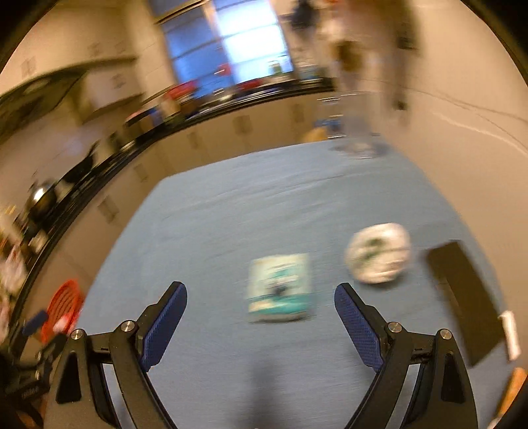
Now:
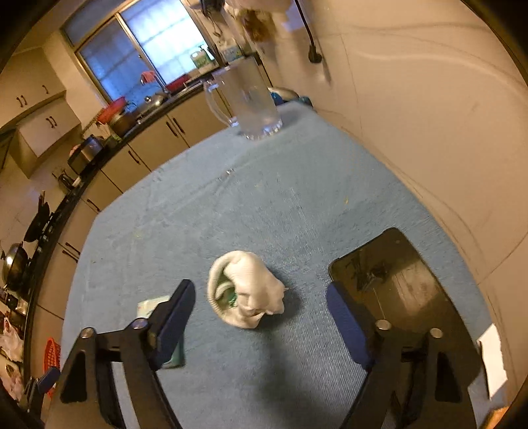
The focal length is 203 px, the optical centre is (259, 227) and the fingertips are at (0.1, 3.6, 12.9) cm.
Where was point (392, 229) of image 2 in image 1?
[455, 240]
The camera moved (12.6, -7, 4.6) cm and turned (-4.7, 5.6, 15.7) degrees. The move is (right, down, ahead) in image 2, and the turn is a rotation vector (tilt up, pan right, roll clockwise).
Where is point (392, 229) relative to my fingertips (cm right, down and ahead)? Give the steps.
In image 1: (455, 240)
Lens distortion: too large to triangulate
Depth by eye ≈ 15.5 cm
Right of the camera ≈ 12.0 cm
Down from the camera ≈ 0.2 cm
From the fingertips = (right, down, depth) − fingertips = (12.0, 0.2, 15.5) − (0.1, 3.6, 12.9) = (11.9, -3.4, 2.6) cm
Would the fingertips close on that exact spot? no
